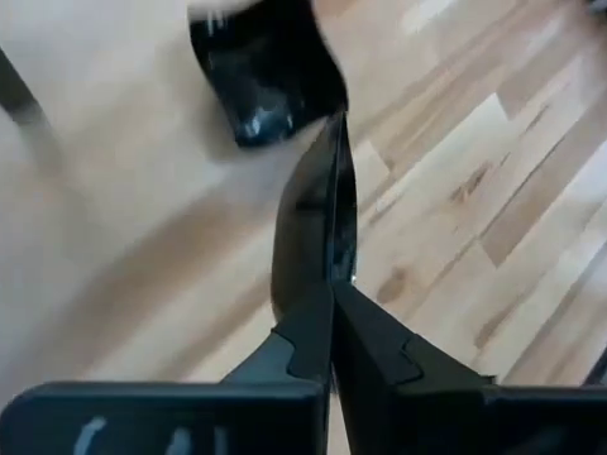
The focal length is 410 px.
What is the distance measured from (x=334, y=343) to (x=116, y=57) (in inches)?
9.43

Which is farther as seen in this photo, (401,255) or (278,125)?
(401,255)

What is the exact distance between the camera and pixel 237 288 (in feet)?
0.926

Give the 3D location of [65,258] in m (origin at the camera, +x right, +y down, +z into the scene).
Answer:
(-0.140, 0.018, 0.238)

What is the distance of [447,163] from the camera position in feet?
1.186

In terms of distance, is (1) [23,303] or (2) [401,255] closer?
(1) [23,303]

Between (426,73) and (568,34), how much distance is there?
20.7 centimetres

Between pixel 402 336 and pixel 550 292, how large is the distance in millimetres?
423

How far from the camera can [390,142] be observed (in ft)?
1.102

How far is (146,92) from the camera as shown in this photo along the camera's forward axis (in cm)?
25.7

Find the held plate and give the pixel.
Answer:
(315, 216)

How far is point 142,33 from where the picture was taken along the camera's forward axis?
0.838 ft

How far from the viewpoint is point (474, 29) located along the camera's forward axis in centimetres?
37.7

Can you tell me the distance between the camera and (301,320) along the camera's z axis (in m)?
0.079

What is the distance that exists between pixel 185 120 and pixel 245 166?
49 millimetres

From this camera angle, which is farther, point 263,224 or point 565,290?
point 565,290

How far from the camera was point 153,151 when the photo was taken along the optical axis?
25.9 cm

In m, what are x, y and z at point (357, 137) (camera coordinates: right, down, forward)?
(0.042, -0.071, 0.323)
